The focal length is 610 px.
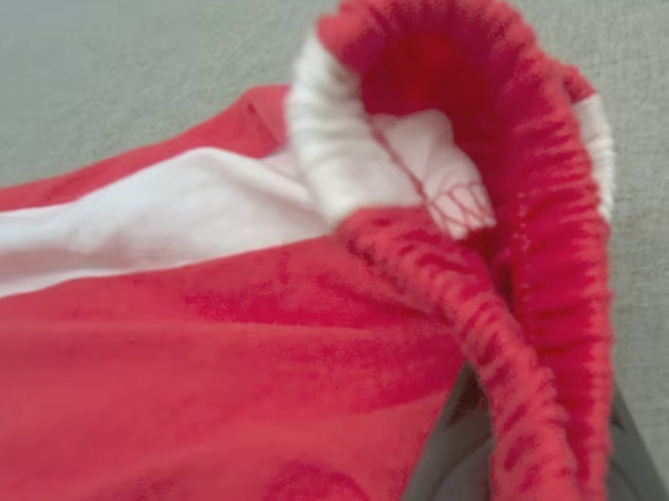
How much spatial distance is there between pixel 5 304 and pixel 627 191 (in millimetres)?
153

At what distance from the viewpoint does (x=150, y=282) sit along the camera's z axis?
0.16 m

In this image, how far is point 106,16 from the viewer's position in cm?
33.6

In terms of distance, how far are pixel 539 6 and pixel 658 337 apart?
126 mm

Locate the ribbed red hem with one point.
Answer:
(524,250)

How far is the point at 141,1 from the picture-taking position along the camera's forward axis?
33.4 cm

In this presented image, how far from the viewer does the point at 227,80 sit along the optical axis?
22.8cm

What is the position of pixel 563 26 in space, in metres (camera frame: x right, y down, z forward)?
(0.066, -0.067, 0.171)

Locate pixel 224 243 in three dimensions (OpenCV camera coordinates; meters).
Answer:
(-0.024, -0.001, 0.152)

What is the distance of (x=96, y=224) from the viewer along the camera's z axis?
0.555 feet

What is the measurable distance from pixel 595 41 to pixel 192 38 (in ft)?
0.55

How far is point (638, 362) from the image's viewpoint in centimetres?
9.8

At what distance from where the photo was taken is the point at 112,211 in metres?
0.17

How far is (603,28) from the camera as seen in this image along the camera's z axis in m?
0.16
